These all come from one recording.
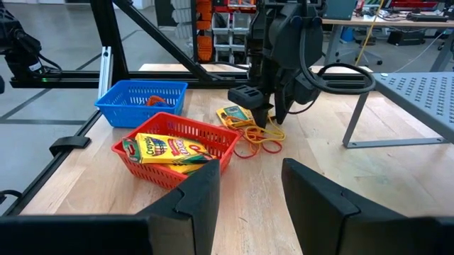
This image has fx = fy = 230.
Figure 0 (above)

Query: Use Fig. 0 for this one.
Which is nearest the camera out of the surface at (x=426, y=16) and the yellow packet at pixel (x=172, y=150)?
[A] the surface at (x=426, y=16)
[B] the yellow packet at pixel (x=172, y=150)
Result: B
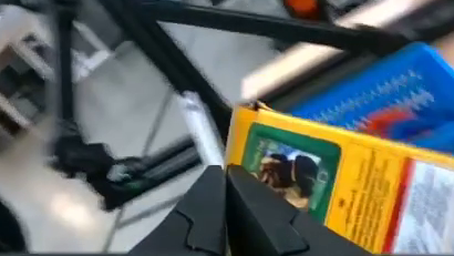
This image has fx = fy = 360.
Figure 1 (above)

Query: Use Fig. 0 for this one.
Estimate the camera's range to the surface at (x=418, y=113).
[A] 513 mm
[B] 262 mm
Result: B
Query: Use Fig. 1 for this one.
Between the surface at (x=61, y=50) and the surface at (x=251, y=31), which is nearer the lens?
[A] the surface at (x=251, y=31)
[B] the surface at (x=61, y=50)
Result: A
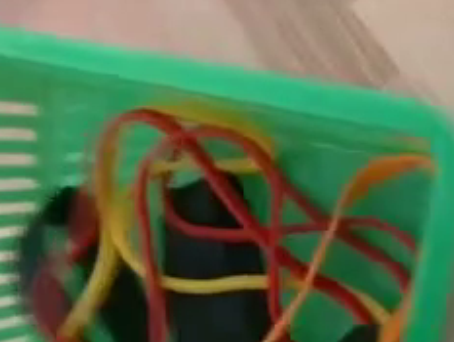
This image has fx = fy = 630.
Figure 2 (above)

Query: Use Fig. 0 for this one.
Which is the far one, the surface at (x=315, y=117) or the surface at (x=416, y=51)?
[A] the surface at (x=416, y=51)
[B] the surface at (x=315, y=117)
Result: A
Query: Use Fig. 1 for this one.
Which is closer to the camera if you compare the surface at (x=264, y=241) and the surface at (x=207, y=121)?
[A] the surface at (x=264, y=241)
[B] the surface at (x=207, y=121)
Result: A
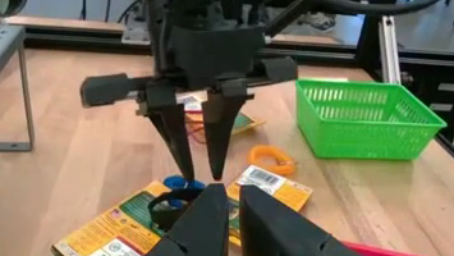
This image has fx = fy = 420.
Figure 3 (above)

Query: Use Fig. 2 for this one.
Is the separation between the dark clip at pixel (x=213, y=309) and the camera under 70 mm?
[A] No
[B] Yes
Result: A
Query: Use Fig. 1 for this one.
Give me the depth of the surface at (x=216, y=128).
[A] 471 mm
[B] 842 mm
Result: A
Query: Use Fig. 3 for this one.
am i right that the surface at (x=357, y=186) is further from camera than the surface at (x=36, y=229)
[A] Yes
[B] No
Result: A
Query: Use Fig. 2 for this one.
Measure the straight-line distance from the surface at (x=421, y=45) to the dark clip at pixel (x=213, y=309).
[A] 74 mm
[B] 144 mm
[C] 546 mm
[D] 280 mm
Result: A
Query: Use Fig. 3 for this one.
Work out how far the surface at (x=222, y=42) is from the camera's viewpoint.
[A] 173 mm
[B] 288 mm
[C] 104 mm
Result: B
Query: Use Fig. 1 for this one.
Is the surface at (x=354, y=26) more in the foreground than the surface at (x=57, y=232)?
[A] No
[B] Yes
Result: B
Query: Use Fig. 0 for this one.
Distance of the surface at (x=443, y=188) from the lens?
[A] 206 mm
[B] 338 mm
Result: B
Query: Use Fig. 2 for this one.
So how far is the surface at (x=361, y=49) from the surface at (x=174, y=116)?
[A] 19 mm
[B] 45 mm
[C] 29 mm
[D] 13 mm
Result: B
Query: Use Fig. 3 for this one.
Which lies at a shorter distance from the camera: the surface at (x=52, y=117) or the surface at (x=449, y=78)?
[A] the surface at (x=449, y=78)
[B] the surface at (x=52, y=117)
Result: B
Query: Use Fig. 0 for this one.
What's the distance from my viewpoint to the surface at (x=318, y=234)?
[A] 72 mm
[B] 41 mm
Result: A
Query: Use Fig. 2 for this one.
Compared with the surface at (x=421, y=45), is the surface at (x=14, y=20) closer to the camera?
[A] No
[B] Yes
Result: A
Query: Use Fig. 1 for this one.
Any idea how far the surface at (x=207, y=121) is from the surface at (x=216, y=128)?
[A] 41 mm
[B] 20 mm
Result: B
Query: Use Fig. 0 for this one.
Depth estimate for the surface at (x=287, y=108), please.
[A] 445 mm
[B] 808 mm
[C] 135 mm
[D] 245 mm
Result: A
